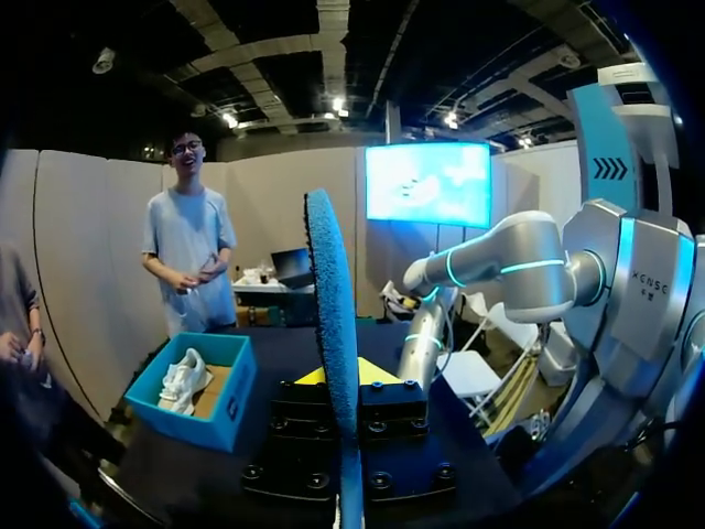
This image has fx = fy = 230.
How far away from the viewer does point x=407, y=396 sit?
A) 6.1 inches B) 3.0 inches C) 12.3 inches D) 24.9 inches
B)
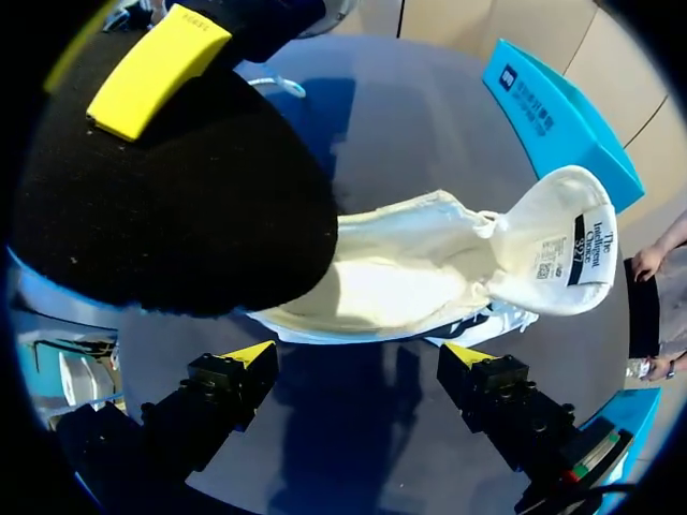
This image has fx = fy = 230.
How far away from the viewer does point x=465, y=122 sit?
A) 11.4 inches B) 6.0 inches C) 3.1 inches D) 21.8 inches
A)
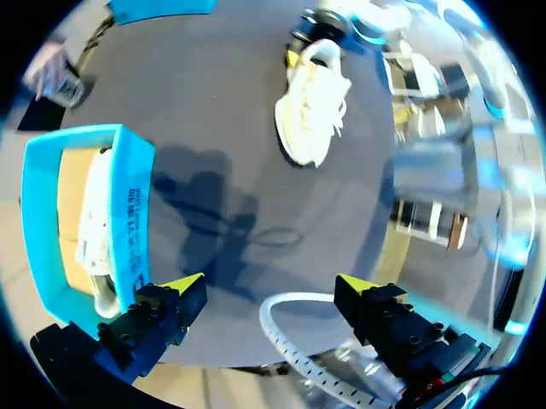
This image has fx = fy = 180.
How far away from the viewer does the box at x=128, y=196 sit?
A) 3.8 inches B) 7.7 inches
B)
